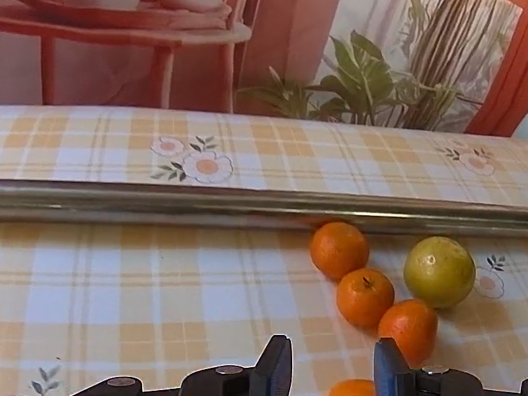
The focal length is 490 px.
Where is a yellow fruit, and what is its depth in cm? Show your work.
Pixel: (438, 265)
Edge pixels: (411, 252), (470, 292)
Size in the image = sqrt((470 - 411)^2 + (292 - 252)^2) = 71 px
Real size: about 4.7 cm
Distance = focal length * real size / size in the image = 490 * 4.7 / 71 = 32.4 cm
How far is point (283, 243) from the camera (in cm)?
32.6
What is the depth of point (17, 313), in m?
0.231
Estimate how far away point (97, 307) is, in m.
0.252
